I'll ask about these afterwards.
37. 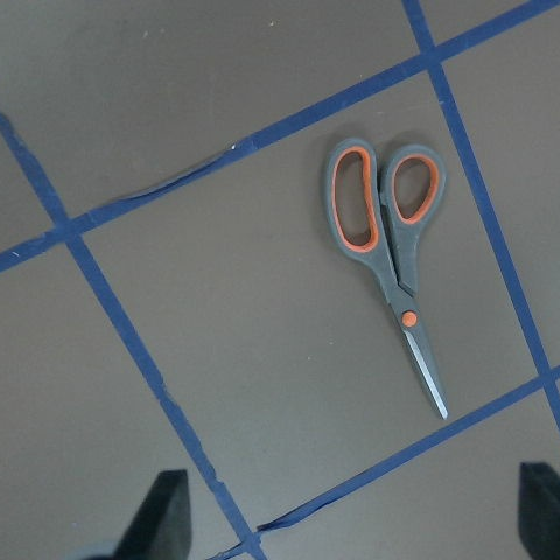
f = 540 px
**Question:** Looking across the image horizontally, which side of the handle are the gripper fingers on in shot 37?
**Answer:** Left

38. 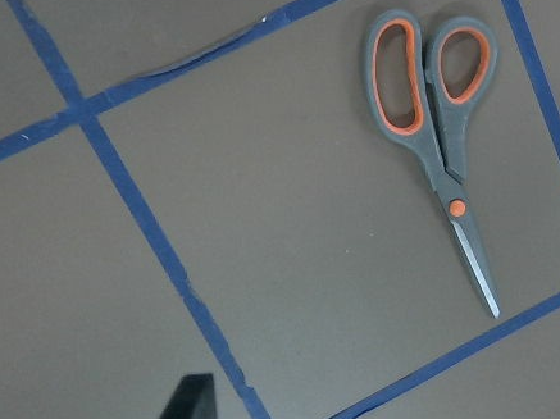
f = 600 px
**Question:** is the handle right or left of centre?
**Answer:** Right

